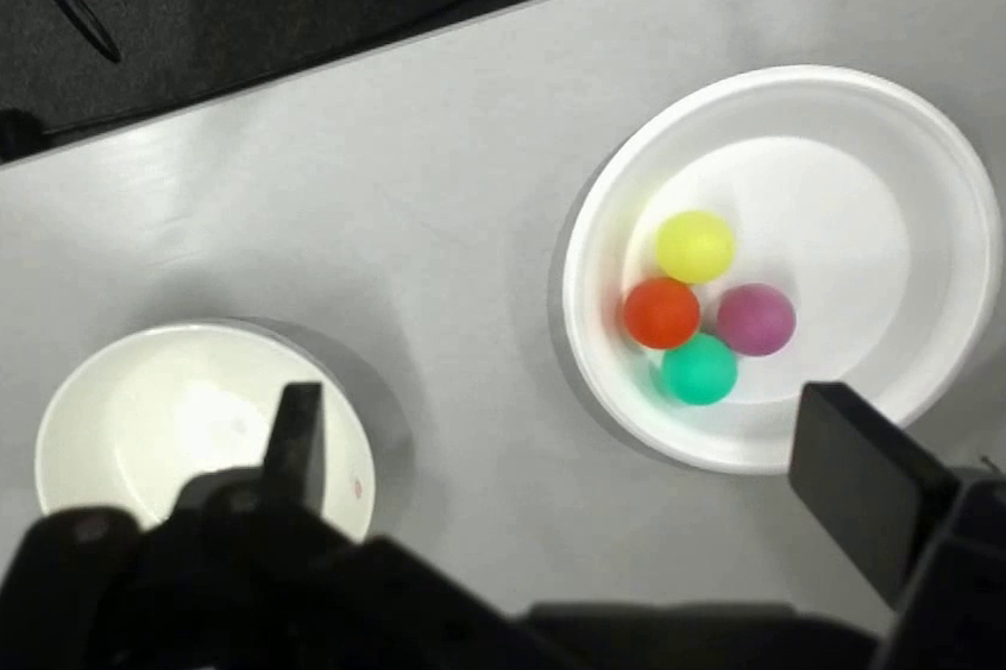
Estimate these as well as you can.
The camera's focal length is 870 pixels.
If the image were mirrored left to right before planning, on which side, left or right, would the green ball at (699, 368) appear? left
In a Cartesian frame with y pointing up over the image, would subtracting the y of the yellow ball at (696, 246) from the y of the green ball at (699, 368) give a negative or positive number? negative
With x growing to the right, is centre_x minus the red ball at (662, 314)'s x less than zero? yes
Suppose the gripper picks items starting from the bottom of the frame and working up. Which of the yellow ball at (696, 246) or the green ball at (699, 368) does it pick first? the green ball
